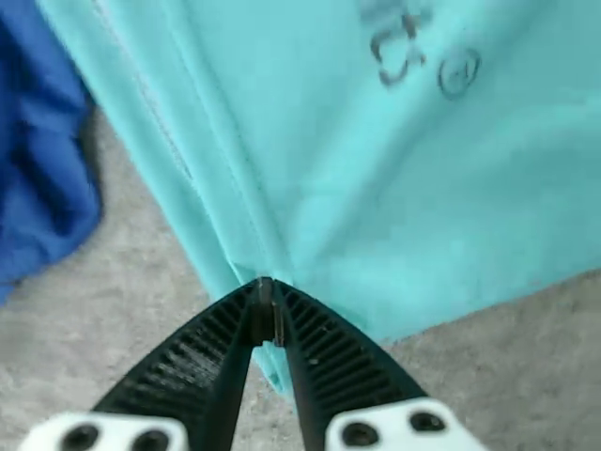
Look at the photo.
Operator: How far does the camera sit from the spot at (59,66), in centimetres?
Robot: 12.1
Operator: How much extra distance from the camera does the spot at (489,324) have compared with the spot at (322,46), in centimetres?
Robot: 3.0
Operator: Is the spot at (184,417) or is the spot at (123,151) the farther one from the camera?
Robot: spot at (123,151)
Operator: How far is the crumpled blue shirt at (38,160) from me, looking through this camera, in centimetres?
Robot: 12.8
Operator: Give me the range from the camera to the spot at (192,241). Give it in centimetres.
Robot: 14.1
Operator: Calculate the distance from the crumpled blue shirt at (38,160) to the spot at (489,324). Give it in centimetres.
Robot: 15.6
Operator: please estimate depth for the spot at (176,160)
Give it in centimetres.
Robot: 13.2
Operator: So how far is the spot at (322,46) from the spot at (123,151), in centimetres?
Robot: 6.8
